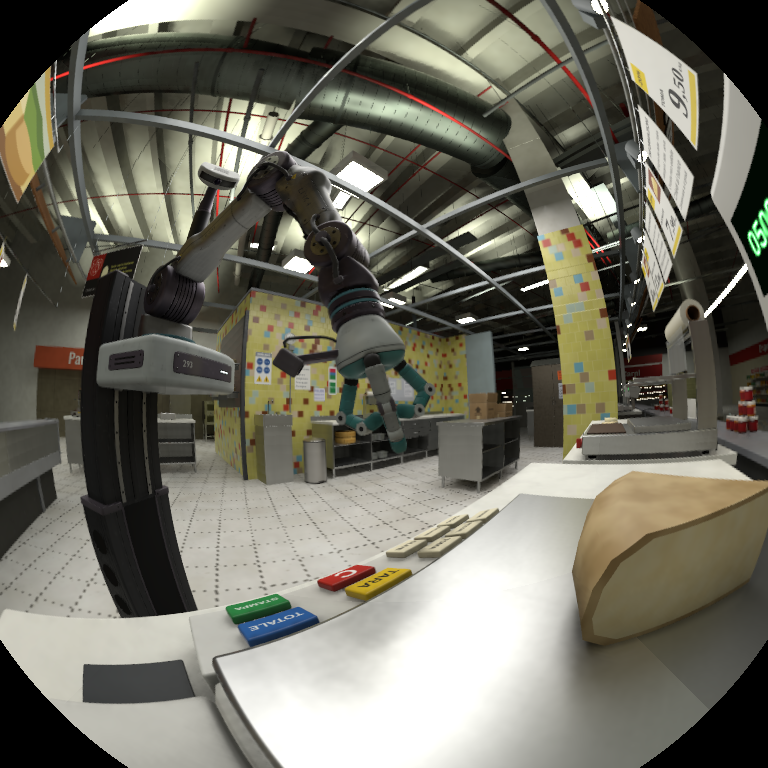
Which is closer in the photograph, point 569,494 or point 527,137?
point 569,494

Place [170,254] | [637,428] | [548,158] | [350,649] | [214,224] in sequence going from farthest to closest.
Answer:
[170,254], [548,158], [637,428], [214,224], [350,649]

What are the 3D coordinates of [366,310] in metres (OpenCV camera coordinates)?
(-0.017, -0.073, 0.269)

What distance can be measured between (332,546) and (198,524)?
1.308 meters

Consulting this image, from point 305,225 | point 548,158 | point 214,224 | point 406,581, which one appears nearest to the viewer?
point 406,581

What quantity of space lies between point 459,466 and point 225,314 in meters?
9.444

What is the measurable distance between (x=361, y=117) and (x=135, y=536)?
4.486 metres

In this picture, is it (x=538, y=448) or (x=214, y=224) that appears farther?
(x=538, y=448)

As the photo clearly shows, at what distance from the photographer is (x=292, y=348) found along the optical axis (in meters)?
4.361

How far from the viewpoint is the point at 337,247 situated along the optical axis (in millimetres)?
274

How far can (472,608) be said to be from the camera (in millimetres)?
109

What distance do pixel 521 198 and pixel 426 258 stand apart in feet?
11.576

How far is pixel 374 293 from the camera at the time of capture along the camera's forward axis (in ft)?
0.921

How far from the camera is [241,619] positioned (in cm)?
13.0

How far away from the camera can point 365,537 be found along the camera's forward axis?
2064 mm

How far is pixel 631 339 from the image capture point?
21.527 feet

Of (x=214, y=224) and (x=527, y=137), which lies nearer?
(x=214, y=224)

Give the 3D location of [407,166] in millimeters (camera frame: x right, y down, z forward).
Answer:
(592, -5478, 5494)

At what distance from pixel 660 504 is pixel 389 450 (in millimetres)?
5420

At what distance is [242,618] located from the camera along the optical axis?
0.430ft

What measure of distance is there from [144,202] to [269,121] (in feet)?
18.514

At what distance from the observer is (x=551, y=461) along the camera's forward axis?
425.0 centimetres

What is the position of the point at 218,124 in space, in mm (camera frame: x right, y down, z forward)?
(-3441, -5395, 3201)
